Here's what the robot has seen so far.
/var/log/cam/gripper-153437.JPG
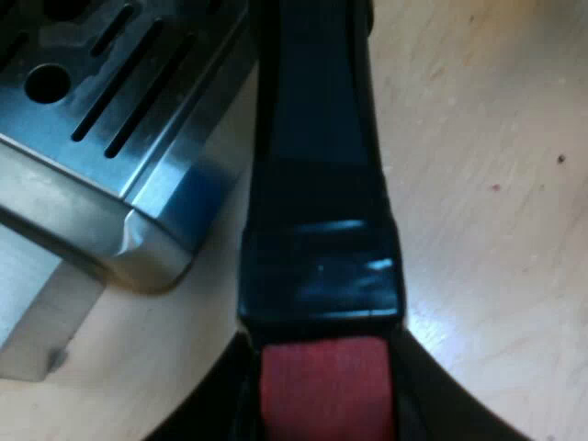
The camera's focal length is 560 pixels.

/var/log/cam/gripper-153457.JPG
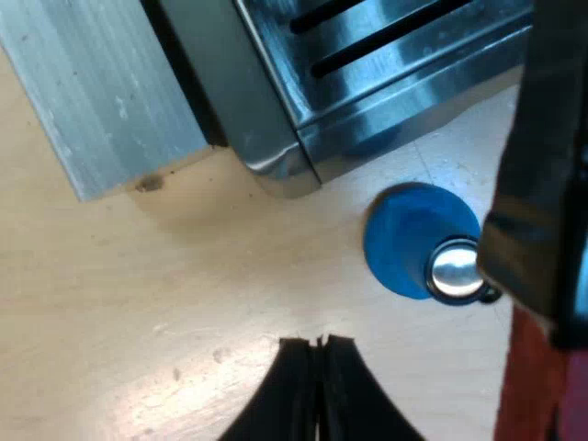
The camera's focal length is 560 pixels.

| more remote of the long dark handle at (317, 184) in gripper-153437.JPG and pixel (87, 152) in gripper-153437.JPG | Pixel (87, 152) in gripper-153437.JPG. |
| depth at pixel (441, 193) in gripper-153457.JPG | 23.5 cm. |
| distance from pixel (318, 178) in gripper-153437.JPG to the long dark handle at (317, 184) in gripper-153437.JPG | 0.1 cm. |
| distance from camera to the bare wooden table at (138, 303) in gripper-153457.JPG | 25.0 cm. |
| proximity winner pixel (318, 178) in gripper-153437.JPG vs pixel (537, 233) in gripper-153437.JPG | Pixel (318, 178) in gripper-153437.JPG. |
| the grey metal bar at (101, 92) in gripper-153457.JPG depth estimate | 18.2 cm. |
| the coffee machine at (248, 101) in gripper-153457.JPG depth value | 17.8 cm. |
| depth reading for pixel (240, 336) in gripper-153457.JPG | 25.4 cm. |
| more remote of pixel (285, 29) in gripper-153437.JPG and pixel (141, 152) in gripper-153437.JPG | Pixel (141, 152) in gripper-153437.JPG. |
